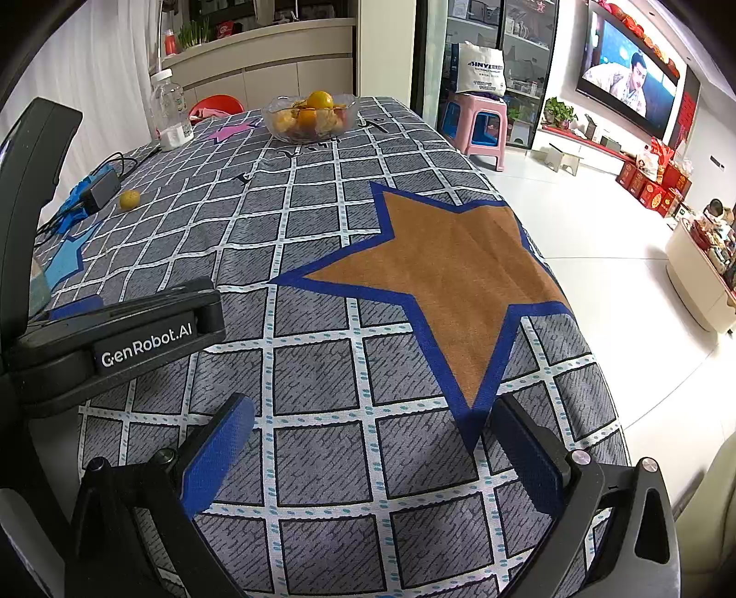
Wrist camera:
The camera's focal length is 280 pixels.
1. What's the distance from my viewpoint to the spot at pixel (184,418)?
10.4 cm or so.
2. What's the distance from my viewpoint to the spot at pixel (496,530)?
7.7 cm or so.
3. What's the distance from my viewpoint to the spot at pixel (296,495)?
9.0 cm or so.
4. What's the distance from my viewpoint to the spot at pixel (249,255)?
16.8 cm or so.
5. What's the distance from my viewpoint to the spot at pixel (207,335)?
9.0 cm or so.
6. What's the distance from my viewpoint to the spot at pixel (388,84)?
106.7 cm or so.
